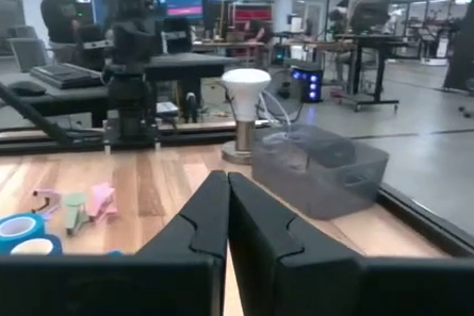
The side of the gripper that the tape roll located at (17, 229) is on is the left.
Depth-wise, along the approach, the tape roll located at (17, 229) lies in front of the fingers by 25.6 cm.
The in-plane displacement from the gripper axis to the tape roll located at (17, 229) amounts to 22.8 cm left and 21.4 cm down.
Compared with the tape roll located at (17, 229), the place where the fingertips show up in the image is higher.
